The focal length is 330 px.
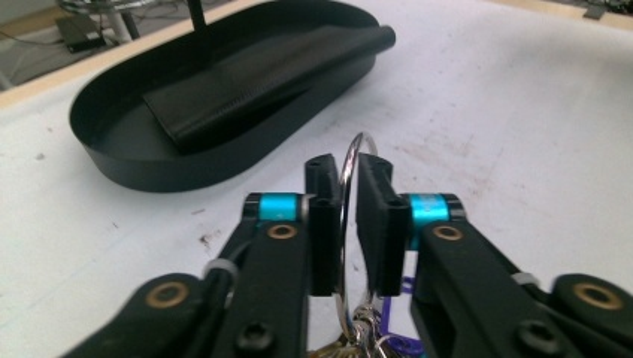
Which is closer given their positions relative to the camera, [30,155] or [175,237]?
[175,237]

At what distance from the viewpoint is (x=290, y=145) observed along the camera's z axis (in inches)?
9.62

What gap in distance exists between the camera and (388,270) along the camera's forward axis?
83 mm

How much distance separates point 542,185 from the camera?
0.216m

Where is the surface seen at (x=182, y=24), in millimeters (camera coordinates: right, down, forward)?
(-181, -209, 436)

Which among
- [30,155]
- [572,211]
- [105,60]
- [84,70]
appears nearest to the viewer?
[572,211]

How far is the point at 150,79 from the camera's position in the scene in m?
0.293

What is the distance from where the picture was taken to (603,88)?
29.6 centimetres

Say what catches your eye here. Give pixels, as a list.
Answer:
- thin silver wire key ring (344, 217)

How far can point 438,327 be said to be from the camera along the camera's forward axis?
0.069 m

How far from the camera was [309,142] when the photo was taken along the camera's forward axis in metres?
0.247

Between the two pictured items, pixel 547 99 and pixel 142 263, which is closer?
pixel 142 263

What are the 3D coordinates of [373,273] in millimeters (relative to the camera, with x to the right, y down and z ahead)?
(15, 25, 86)

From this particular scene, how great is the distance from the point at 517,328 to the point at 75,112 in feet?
0.909

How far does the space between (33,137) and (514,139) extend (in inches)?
14.78

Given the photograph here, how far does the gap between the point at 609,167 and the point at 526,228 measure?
0.314ft

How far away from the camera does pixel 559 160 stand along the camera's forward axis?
0.232 metres

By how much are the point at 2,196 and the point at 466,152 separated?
0.321m
